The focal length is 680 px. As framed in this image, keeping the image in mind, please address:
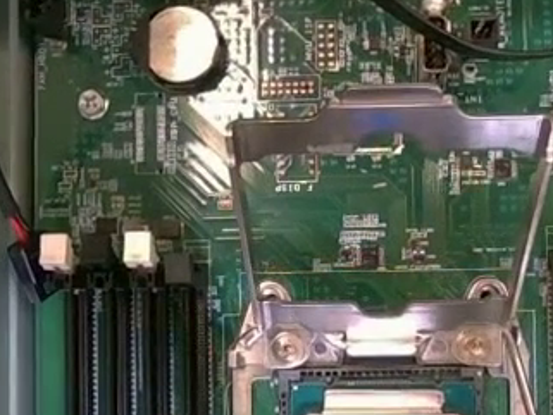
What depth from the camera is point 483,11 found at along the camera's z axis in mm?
179

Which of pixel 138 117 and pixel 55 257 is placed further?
pixel 138 117

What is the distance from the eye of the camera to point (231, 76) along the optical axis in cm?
18.4

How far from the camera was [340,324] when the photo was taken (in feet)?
0.54

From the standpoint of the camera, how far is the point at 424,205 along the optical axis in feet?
0.57

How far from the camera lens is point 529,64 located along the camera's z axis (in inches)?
6.95

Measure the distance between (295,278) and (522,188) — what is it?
2.48 inches

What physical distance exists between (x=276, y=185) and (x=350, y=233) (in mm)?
23

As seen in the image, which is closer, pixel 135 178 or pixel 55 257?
pixel 55 257

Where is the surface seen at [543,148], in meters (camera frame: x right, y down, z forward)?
(0.050, -0.011, 0.125)

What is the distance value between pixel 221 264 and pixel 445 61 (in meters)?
0.08

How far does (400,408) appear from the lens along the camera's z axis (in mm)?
161

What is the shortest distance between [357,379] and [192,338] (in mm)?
44

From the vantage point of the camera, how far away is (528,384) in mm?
154

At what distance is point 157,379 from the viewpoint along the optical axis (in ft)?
0.56

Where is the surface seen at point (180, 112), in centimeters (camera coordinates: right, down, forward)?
(-2.5, -2.5, 18.5)

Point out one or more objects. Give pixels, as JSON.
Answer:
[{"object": "metal load plate", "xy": [386, 138]}]
